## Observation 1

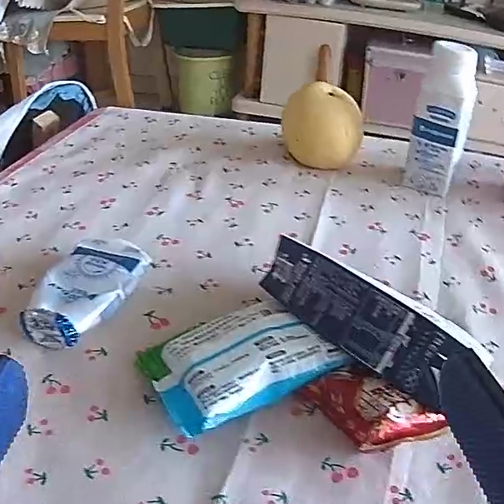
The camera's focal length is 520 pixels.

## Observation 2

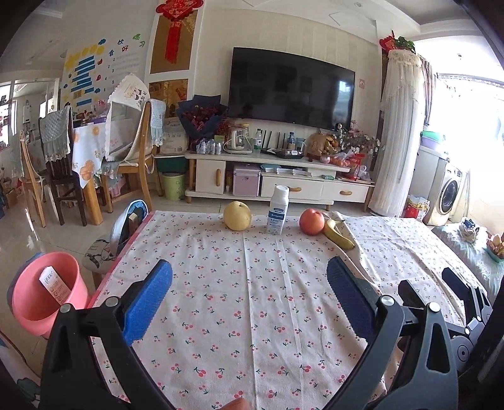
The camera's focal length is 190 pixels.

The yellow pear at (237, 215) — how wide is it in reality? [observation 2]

79mm

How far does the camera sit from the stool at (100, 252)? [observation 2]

619mm

